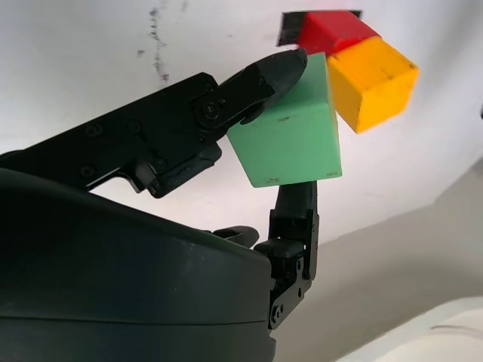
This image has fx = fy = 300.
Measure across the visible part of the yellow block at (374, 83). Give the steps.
Real span ≈ 6.3 cm
Opposite edges: (356, 44), (390, 116)
Span in the image = √((390 - 356)² + (116 - 44)²) = 80 px
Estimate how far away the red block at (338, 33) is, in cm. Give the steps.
Real span ≈ 6.3 cm
Opposite edges: (300, 33), (376, 33)
Span in the image = 376 - 300 = 76 px
Distance from the camera = focal length · real span / span in the image = 300 · 6.3 / 76 = 24.9 cm
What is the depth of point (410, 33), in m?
0.32
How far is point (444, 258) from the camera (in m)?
1.08
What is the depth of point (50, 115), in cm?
23.7
